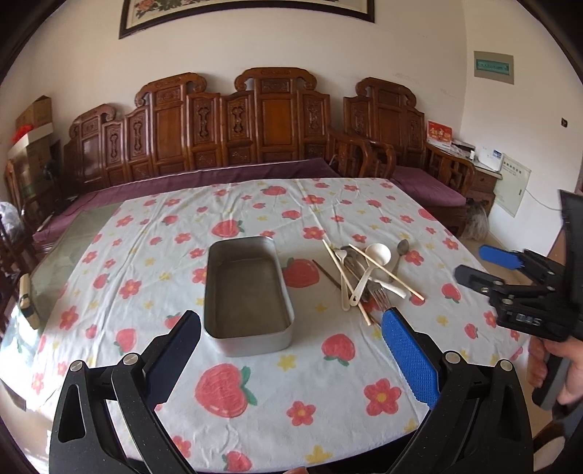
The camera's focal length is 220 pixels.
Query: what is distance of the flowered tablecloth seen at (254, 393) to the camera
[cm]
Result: 24.4
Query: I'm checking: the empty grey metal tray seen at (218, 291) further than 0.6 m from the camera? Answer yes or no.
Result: no
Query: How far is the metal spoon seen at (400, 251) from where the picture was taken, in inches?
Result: 18.6
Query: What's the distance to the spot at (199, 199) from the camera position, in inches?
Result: 26.4
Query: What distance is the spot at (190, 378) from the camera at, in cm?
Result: 25.0
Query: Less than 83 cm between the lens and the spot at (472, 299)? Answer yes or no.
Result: yes
